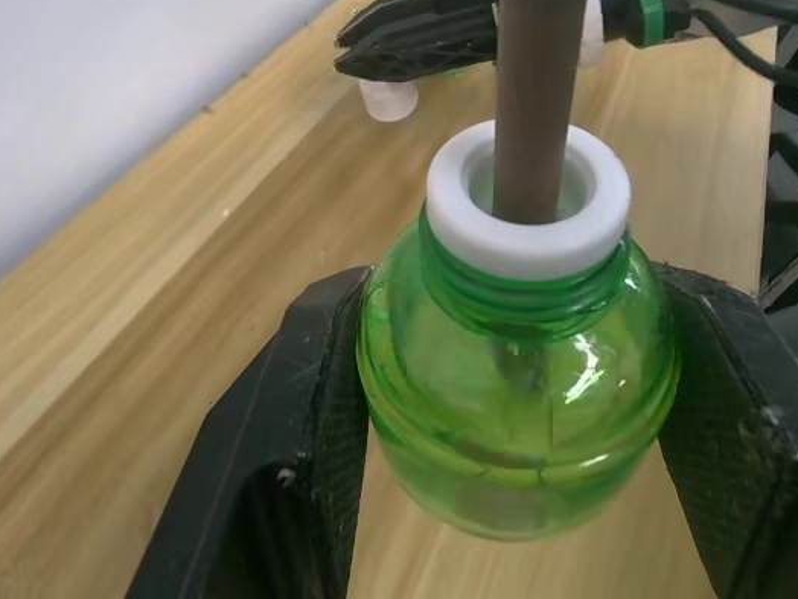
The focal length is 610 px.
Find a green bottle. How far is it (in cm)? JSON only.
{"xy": [518, 355], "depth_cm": 6.8}
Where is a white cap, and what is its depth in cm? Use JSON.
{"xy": [504, 249], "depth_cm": 6.1}
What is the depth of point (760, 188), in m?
0.33
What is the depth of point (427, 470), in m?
0.07
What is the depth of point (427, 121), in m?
0.33
